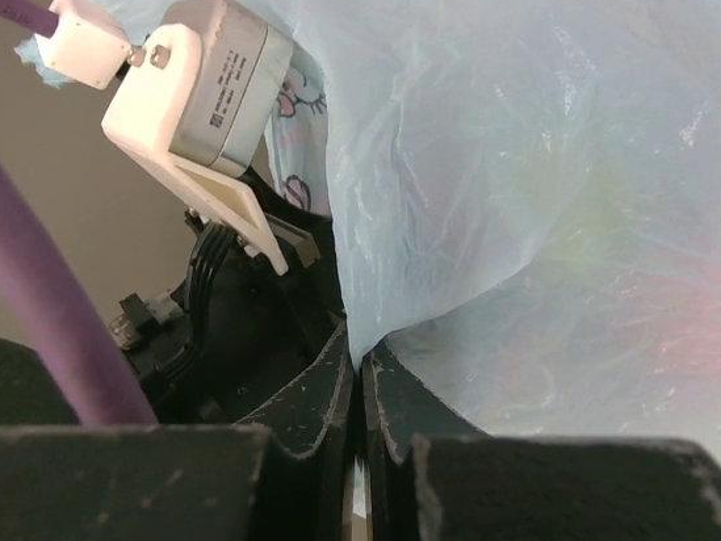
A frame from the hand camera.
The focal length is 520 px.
Compute the norm of the vector from the point at x=512, y=49 to the point at x=137, y=243. In millimetres, please. Answer in a sentence.

They're about 288 millimetres apart.

So how far away from us is the point at x=107, y=141 in this picture in millimetres? Answer in a sentence.

The depth is 386 millimetres.

Is it more than 50 millimetres from the camera to the point at x=283, y=428?

Yes

The point at x=678, y=193 is how far from the camera in millimetres? Tell me briefly.

Somewhere near 292 millimetres.

Let me know the depth of the point at x=512, y=49. In millimetres, please. Tell me briefly.

Looks like 286 millimetres.

What distance separates the point at x=137, y=243 from the camera in millimetres? Tell me briefly.

Close to 381 millimetres.

i need the depth for the point at x=574, y=298
In millimetres, please. Answer in a sentence.

The point at x=574, y=298 sits about 281 millimetres away.

Range to the point at x=159, y=61 in millimetres? Answer in a sentence.

The camera is 143 millimetres from the point at x=159, y=61.

